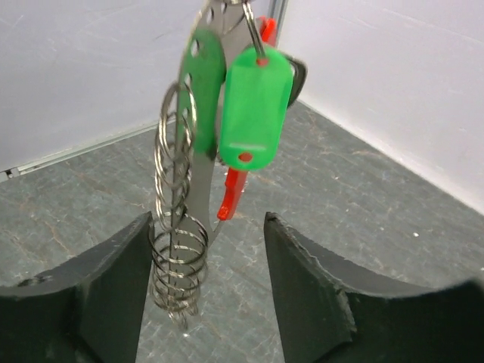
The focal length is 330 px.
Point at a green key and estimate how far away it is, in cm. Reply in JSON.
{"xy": [257, 83], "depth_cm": 10.0}
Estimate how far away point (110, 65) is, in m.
0.607
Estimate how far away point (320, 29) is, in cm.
71.9
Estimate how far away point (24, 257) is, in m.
0.429
